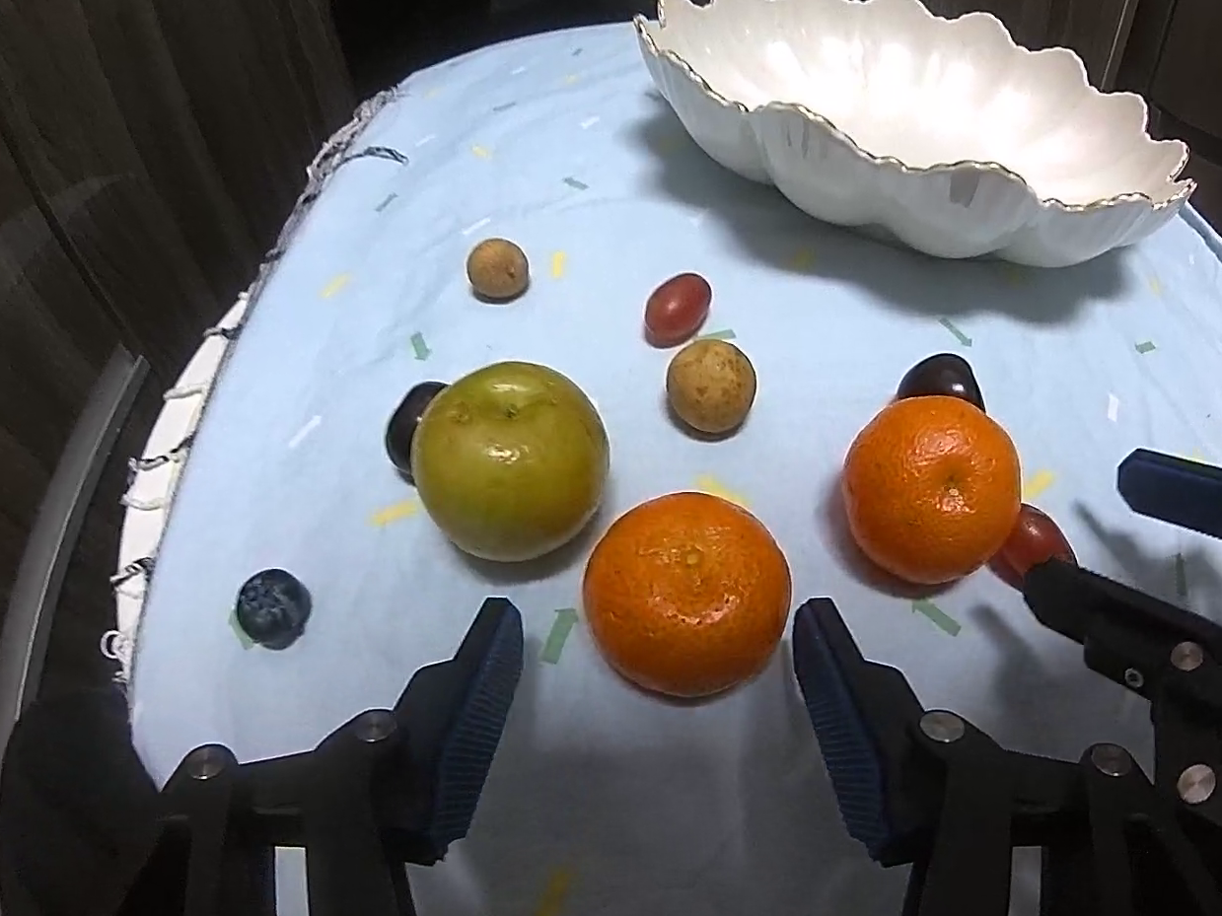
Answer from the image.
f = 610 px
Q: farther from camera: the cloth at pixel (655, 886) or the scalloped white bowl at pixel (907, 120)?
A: The scalloped white bowl is deeper.
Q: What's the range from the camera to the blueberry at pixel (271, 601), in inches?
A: I'd say 5.4 inches.
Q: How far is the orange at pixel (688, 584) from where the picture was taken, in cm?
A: Somewhere near 11.5 centimetres.
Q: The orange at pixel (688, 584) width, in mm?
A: It's about 42 millimetres across.
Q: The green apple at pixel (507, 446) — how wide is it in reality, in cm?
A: 4.5 centimetres or so.
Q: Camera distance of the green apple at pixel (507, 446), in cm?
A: Depth: 12.7 centimetres.
